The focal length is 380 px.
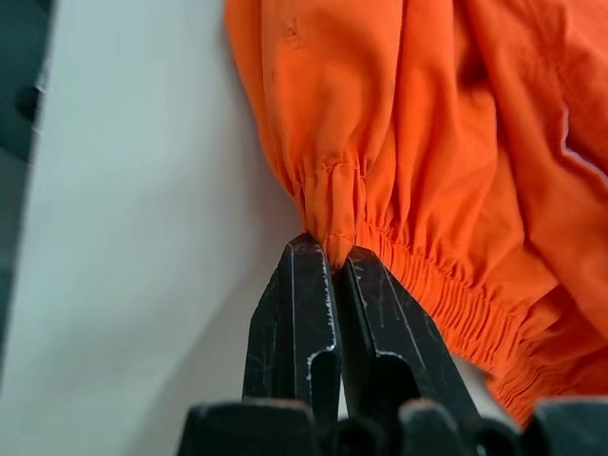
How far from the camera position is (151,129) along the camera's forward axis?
0.12 metres

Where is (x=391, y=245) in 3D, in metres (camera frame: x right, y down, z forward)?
(0.027, 0.005, 0.111)

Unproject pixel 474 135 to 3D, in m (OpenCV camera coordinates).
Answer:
(0.056, -0.030, 0.120)

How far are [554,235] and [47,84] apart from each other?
0.545 ft

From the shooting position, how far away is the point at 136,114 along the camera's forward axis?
114 millimetres

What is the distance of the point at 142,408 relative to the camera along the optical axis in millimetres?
107

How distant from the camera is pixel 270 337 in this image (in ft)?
0.20

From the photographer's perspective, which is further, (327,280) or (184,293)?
(184,293)

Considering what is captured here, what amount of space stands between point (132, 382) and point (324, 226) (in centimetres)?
7.2

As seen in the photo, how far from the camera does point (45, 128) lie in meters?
0.10

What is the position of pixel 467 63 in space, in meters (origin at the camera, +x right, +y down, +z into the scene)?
(0.057, -0.056, 0.126)

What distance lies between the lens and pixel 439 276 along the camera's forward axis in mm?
116

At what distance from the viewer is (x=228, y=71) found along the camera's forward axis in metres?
0.12

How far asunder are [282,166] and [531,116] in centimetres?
9.0

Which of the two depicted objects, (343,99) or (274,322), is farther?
(343,99)

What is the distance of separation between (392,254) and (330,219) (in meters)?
0.03

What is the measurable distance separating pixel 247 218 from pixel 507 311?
92 mm

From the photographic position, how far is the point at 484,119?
12.3 cm

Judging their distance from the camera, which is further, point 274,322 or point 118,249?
point 118,249

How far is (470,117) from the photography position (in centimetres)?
12.2

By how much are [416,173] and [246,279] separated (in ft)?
0.20
